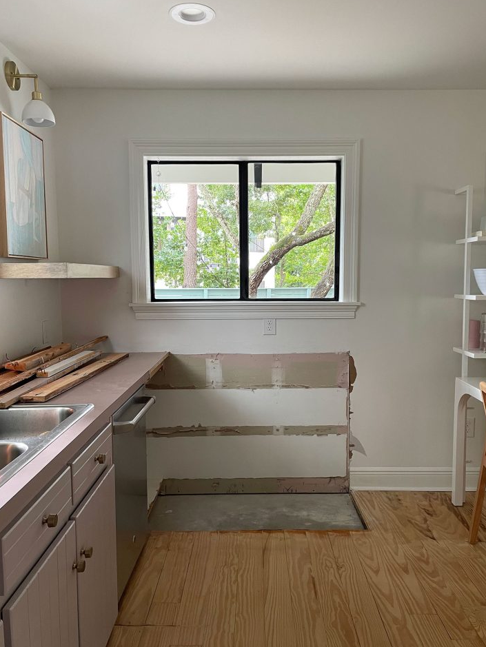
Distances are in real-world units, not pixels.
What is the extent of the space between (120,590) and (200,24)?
2.33 metres

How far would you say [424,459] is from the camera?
323cm

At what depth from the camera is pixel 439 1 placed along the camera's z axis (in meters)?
2.06

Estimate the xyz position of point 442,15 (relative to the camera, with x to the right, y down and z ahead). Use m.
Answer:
(0.81, -1.25, 2.17)

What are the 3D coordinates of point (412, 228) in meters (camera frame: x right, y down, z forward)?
(1.00, -0.56, 3.11)

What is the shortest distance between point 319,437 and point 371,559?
2.95 ft

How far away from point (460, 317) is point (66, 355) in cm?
226

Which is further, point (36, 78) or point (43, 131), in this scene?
point (43, 131)

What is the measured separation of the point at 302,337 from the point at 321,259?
1.66 feet

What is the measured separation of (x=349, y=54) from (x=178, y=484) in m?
2.57

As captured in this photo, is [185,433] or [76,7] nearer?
[76,7]

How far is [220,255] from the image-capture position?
327 cm

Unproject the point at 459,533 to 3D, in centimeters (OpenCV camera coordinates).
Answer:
(111, 108, 268)

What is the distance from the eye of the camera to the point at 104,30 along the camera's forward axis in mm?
2294

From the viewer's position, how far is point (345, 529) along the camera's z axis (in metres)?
2.76

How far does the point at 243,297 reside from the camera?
3.26 m

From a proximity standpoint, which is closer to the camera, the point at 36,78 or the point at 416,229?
the point at 36,78

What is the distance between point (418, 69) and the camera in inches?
108

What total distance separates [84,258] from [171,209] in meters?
0.60

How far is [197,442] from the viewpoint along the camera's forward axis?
3.26m

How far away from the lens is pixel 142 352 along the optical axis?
3191mm
